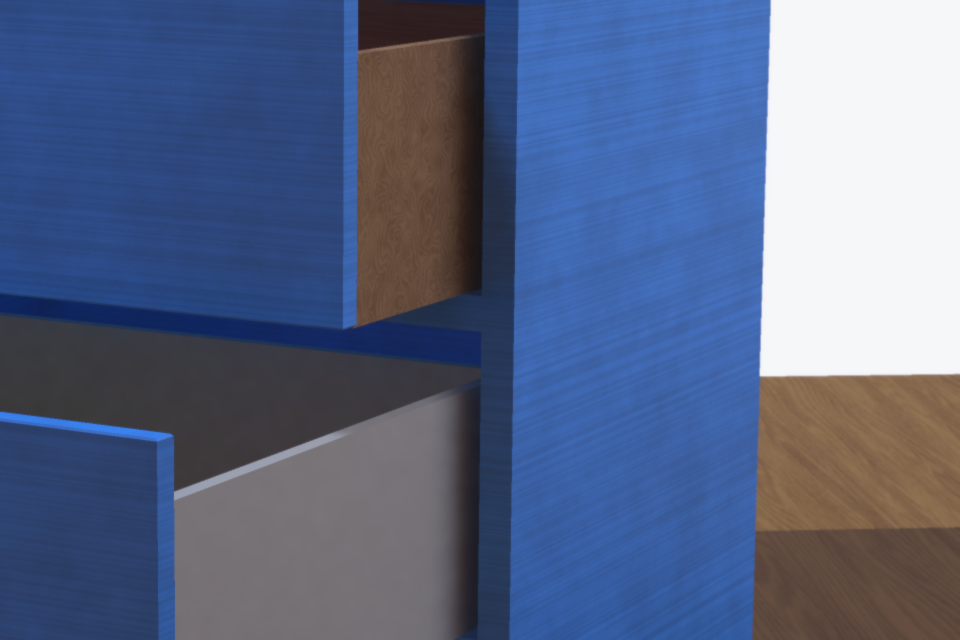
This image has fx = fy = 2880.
Along the viewing direction, how far away is the surface at (x=557, y=8)? Tell me briefly.
Depth: 1.36 metres.

Along the viewing direction, how far away is the surface at (x=393, y=94)? Tell me briefly.
Depth: 1.28 metres.

Along the viewing direction, how far away is the surface at (x=356, y=37)? Tell me briefly.
Depth: 1.24 metres.

Along the viewing direction, how far away is the surface at (x=61, y=67)? Tell me briefly.
Depth: 1.30 metres.

Along the viewing direction, how far away is the surface at (x=64, y=324)? Tell me briefly.
Depth: 1.54 metres.

Along the viewing direction, how far away is the surface at (x=208, y=502)? Tell me briefly.
Depth: 1.17 metres.

How far are the surface at (x=64, y=324) and the surface at (x=456, y=365) from each other? Answer in a sentence.
That's roughly 0.24 metres.

